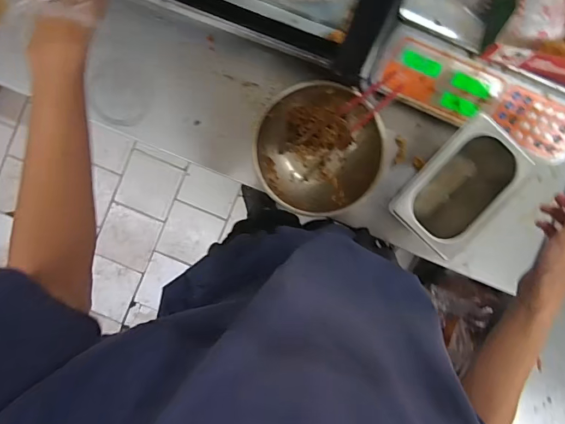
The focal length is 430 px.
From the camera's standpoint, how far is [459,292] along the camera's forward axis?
1.217m

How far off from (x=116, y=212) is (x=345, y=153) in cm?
120.1

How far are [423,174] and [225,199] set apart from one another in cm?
112.7

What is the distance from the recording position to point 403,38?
0.591 metres

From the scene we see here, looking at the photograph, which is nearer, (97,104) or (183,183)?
(97,104)

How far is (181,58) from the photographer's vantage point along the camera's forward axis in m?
0.693

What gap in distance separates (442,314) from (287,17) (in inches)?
38.71

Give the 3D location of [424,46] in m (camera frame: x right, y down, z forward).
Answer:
(0.203, -0.237, 0.588)

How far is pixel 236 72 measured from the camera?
2.294 feet

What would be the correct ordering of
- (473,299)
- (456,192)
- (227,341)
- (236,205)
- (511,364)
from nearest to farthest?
1. (227,341)
2. (511,364)
3. (456,192)
4. (473,299)
5. (236,205)

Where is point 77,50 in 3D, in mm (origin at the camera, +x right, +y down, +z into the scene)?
(-199, -158, 423)

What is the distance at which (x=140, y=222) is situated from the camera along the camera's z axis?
165.5cm

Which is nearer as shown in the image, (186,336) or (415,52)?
(186,336)

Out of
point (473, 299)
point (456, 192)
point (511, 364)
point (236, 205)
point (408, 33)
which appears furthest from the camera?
point (236, 205)

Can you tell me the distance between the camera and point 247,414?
0.800 feet

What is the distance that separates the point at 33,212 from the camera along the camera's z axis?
43.2cm

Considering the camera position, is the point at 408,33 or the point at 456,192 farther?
the point at 456,192

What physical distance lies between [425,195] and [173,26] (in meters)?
0.477

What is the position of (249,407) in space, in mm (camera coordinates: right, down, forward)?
(-18, 110, 249)

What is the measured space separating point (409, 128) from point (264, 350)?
52.4 centimetres

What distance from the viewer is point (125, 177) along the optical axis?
161.6 cm

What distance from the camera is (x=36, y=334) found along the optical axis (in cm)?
31.1

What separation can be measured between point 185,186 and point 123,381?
1.397 m
